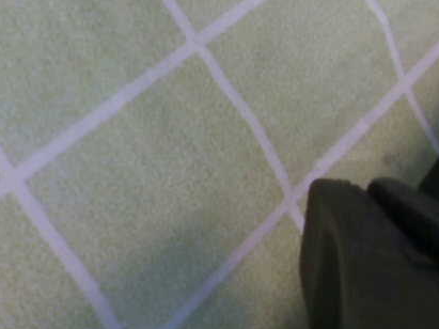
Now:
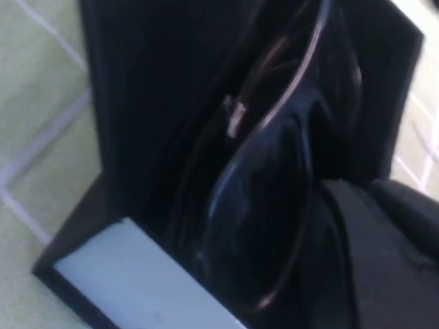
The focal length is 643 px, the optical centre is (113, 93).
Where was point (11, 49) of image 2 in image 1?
[187, 148]
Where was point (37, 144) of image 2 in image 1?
[197, 299]
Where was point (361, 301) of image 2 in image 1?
on the gripper
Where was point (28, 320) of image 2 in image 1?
out of view
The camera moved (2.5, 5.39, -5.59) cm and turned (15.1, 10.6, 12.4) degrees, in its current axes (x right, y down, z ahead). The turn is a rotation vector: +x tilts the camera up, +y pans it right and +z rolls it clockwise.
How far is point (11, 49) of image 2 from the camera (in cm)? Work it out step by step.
In image 1: (187, 148)
Lens distortion: small
Without the rotation = (187, 148) rotated by (-15.1, -10.6, -12.4) degrees = (98, 320)
Parallax in y = 320 - 49 = 271 px
Pixels from centre = 320 - 93 = 227 px
Depth = (focal length · move down - pixels from centre · move ahead) / parallax = (643 · 5.39 - 227 · (-5.59)) / 271 = (3465.77 - (-1268.93)) / 271 = 4734.7 / 271 = 17.5 cm
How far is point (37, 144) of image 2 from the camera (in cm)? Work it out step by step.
In image 1: (197, 299)
Lens distortion: small
Without the rotation = (197, 299) rotated by (-15.1, -10.6, -12.4) degrees = (148, 489)
Parallax in y = 489 - 144 = 345 px
Pixels from centre = 489 - 93 = 396 px
Depth = (focal length · move down - pixels from centre · move ahead) / parallax = (643 · 5.39 - 396 · (-5.59)) / 345 = (3465.77 - (-2213.64)) / 345 = 5679.41 / 345 = 16.5 cm
